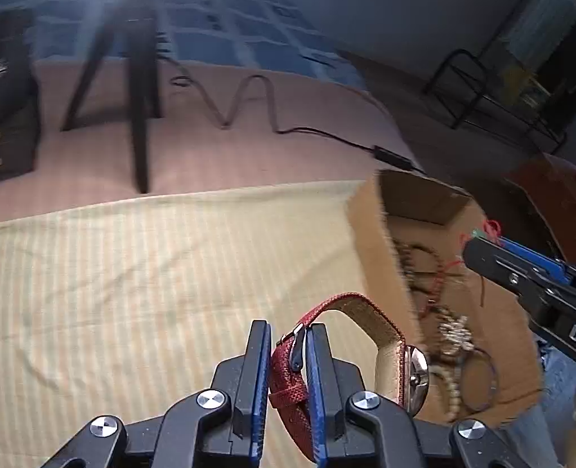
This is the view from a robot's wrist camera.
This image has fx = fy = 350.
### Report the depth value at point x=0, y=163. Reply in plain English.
Depth: 0.230 m.

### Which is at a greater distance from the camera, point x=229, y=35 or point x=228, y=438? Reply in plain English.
It's point x=229, y=35.

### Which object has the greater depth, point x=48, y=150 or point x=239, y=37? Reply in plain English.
Point x=239, y=37 lies farther out.

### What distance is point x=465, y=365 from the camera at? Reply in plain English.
Looks like 0.310 m.

